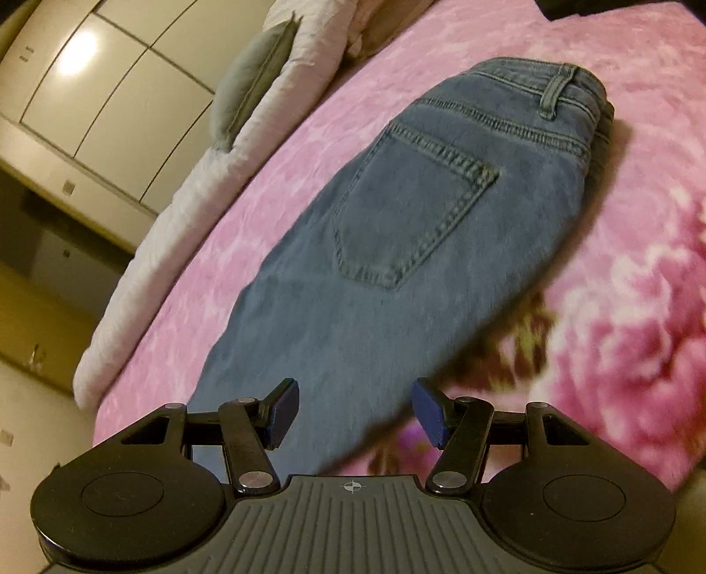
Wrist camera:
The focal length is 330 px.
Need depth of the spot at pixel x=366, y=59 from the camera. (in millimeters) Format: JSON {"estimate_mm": 655}
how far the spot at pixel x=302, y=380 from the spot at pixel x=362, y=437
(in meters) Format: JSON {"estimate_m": 0.071}
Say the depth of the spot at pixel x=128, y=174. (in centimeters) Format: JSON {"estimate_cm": 160.1}
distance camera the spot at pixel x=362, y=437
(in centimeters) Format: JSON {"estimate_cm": 19.2}
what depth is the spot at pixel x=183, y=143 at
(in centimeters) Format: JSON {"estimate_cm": 166.3}
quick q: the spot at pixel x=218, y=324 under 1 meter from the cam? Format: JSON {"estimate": true}
